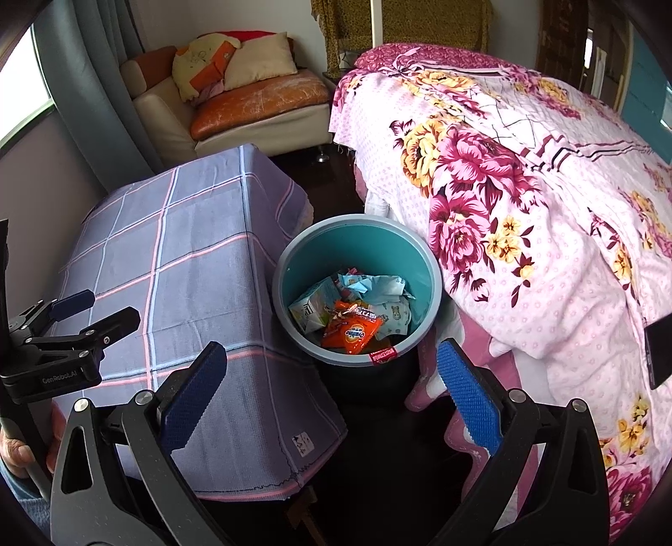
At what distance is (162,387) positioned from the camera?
69 millimetres

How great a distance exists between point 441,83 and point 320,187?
84.3 cm

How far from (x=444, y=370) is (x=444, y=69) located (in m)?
0.724

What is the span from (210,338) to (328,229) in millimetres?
248

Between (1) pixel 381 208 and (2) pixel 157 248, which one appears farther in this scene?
(1) pixel 381 208

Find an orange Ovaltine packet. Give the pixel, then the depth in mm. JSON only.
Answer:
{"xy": [356, 334], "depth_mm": 353}

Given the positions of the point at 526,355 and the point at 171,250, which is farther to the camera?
the point at 171,250

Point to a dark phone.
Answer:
(660,353)

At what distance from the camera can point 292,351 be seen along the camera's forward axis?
0.364m

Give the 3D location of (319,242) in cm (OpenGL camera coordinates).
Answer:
(-2.0, 4.7, -42.2)

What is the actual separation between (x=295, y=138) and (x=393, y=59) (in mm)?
646

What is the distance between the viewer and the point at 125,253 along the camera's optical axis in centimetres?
36.5

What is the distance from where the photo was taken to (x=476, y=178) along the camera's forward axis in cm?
27.0

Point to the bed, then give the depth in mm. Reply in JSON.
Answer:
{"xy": [547, 210], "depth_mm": 200}

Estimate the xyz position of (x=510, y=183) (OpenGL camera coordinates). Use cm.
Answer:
(21.6, 10.5, -24.4)

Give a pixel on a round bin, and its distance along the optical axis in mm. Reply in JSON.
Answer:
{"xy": [424, 259], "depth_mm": 364}

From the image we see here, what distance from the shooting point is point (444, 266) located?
33.8 cm

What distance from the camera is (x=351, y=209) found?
1.110 m

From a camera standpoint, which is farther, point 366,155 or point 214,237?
point 366,155

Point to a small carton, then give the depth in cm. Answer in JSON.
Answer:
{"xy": [309, 309], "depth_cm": 36.2}

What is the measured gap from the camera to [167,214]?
397mm

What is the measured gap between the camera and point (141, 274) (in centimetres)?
33.0
